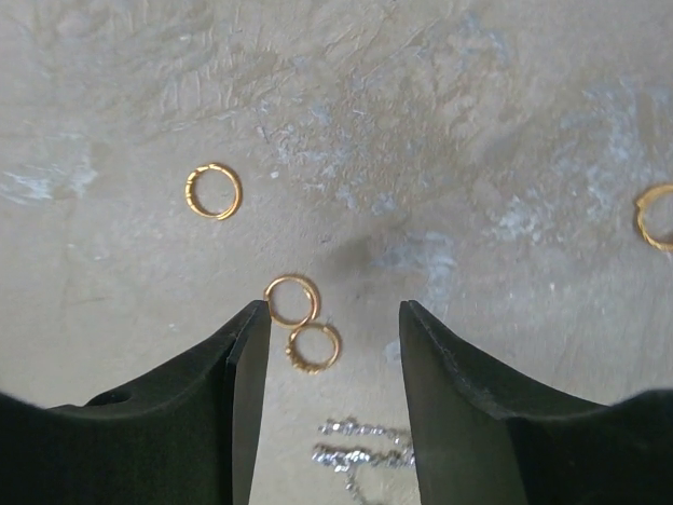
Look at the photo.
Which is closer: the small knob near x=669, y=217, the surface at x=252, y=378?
The surface at x=252, y=378 sits closer.

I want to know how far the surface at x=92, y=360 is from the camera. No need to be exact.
That's 8 inches.

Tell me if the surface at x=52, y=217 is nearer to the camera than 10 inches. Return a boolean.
True

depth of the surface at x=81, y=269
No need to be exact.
The depth is 8 inches.

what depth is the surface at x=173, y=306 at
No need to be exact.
Close to 8 inches.

